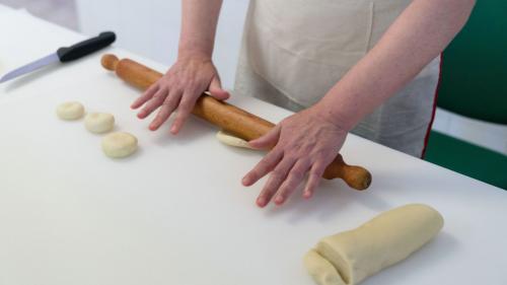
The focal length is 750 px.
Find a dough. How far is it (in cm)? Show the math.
Location: (372, 244)
Opposite edges: (309, 273), (440, 215)
Span in pixels = sqrt((440 - 309)**2 + (273 - 215)**2) = 143 px
Real span ~ 16.7 cm
Distance from the camera = focal length * real span / span in pixels = 750 * 16.7 / 143 = 87.6 cm
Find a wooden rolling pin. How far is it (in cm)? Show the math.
Location: (231, 118)
Opposite edges: (103, 59), (369, 183)
Span in pixels = sqrt((369 - 103)**2 + (183 - 59)**2) = 293 px
Real span ~ 41.6 cm
Distance from the camera = focal length * real span / span in pixels = 750 * 41.6 / 293 = 106.5 cm
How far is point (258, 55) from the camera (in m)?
1.25
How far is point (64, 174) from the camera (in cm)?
98.2
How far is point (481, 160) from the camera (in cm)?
139.4
